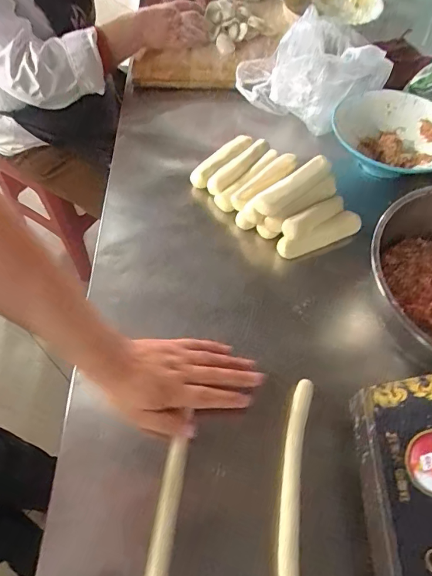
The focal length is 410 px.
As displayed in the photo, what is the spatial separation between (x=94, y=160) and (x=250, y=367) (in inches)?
31.92

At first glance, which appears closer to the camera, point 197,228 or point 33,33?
point 197,228

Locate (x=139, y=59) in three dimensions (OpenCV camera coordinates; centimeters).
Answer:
(-15.0, -45.1, 81.4)

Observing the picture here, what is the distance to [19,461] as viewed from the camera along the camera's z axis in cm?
78.8

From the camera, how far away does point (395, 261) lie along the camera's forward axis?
21.03 inches

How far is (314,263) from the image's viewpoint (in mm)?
593

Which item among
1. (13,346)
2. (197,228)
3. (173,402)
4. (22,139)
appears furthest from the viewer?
(13,346)

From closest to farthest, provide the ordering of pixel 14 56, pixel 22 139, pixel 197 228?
pixel 197 228
pixel 14 56
pixel 22 139

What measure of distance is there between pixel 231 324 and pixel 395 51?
708 millimetres

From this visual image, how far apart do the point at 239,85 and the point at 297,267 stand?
37.3 cm

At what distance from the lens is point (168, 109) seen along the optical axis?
2.740ft

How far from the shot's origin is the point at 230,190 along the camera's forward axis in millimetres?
622

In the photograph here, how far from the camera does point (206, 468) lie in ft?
1.502

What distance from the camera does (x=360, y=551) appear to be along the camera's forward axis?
47.0cm

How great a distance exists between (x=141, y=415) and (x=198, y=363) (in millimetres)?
85

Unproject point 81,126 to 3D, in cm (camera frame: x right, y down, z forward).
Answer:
(-34.0, -40.8, 104.0)

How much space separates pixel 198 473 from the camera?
45.8 cm

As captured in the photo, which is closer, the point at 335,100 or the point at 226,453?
the point at 226,453

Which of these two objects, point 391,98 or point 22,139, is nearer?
point 391,98

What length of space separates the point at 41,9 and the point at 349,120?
2.106 feet

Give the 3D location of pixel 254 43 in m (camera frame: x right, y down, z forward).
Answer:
(0.074, -0.473, 0.800)

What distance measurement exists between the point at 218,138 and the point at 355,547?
28.16 inches

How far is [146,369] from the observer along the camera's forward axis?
451 millimetres
